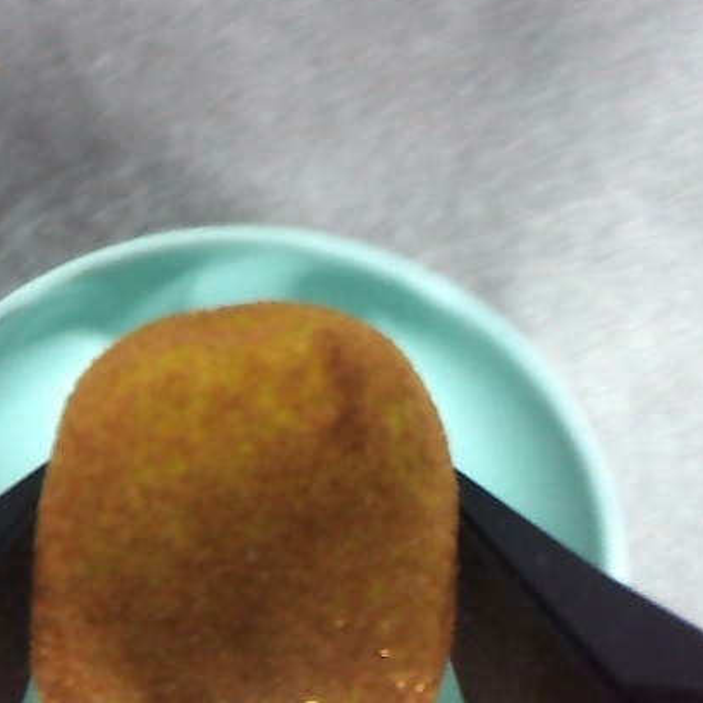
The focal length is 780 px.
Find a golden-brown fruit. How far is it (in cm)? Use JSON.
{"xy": [251, 504], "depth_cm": 8.4}
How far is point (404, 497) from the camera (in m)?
0.088
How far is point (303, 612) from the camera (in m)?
0.085
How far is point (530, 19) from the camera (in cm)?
16.0
